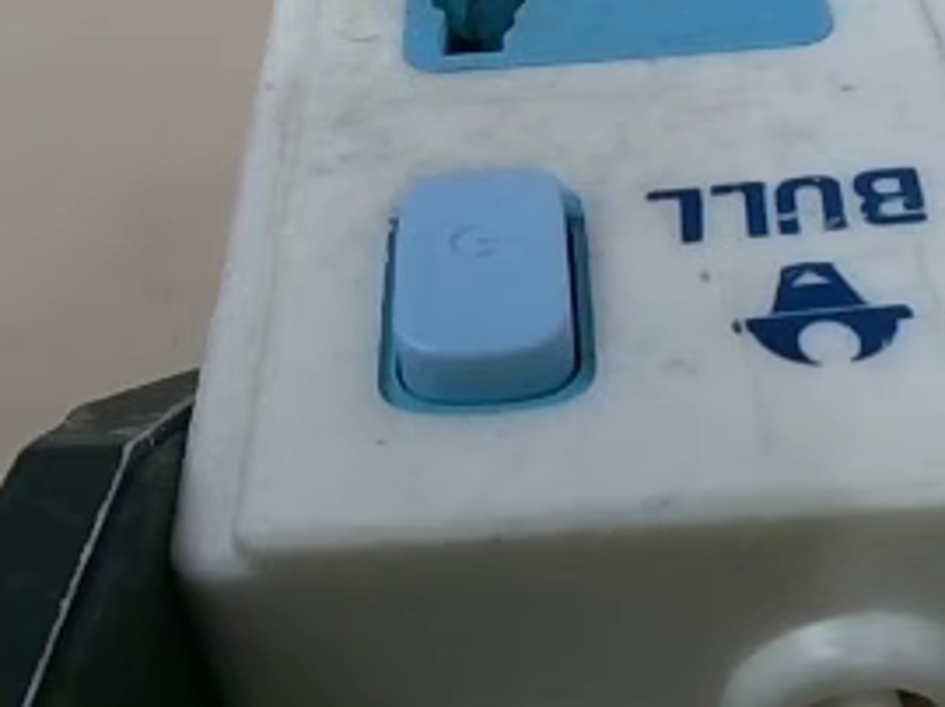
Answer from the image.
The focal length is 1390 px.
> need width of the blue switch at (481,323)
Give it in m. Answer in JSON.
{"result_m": 0.010}
